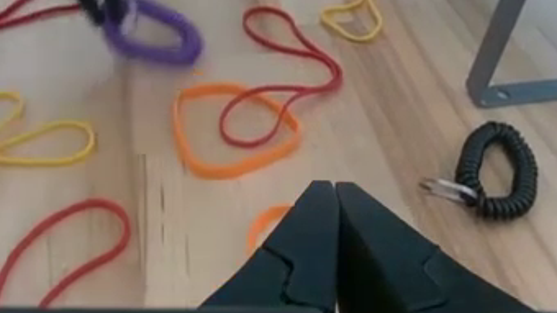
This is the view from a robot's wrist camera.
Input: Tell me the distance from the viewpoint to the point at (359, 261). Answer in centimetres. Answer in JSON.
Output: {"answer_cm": 8.1}
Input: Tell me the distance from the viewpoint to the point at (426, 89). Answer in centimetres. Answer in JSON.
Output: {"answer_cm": 28.4}
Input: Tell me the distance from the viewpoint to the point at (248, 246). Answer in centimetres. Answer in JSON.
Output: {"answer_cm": 21.0}
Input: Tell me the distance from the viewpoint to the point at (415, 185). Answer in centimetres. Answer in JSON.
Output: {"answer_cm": 23.8}
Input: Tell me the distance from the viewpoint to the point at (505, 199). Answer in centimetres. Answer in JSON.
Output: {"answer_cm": 22.4}
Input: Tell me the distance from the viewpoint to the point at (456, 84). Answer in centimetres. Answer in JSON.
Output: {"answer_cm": 28.9}
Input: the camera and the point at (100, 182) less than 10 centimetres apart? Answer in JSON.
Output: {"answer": false}
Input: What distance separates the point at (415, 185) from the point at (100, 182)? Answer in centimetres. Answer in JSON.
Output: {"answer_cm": 13.6}
